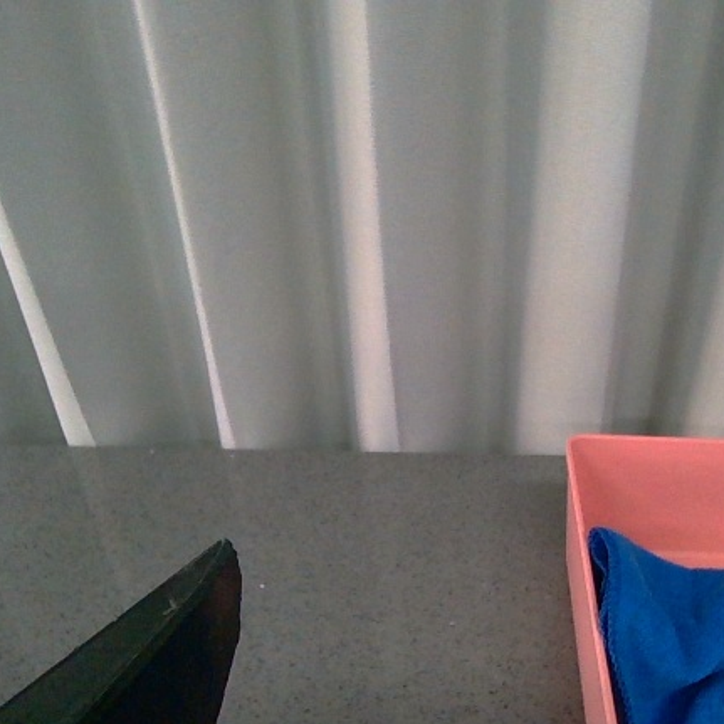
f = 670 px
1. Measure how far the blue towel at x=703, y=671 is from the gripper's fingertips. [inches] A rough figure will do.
The blue towel at x=703, y=671 is 12 in away.
